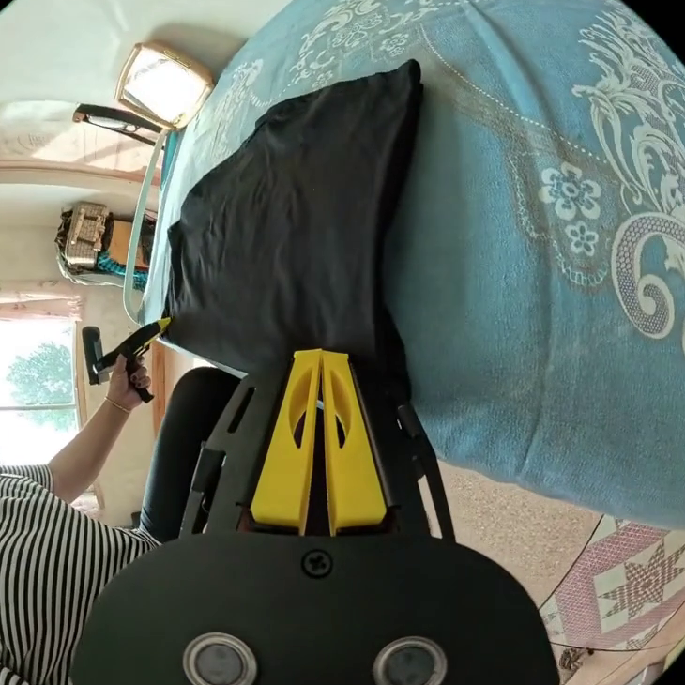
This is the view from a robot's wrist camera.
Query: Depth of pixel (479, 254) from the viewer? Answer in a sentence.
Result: I'd estimate 17.0 cm.
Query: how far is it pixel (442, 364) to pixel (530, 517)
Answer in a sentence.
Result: They're about 82.0 cm apart.
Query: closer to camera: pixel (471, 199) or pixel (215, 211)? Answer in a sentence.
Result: The nearer one is pixel (471, 199).
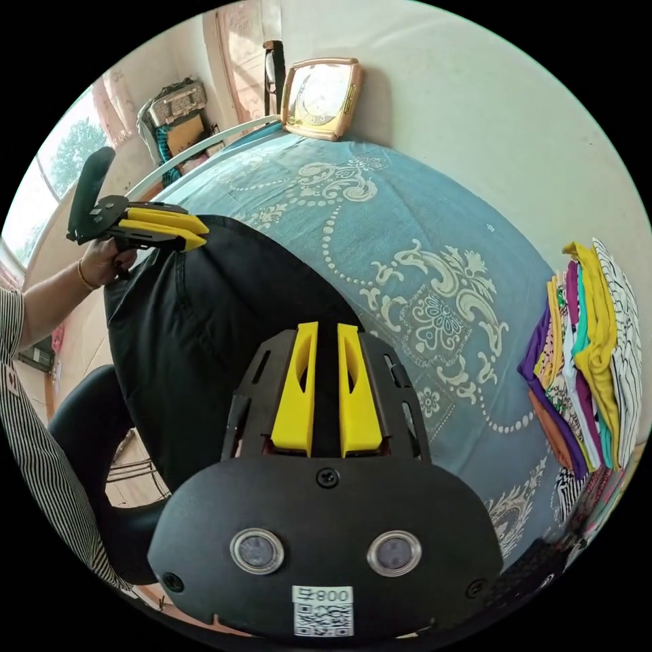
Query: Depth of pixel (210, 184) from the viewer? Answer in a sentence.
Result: I'd estimate 52.1 cm.
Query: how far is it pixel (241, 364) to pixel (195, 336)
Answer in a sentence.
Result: They're about 11.7 cm apart.
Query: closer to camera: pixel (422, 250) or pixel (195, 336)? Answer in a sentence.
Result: The nearer one is pixel (195, 336).
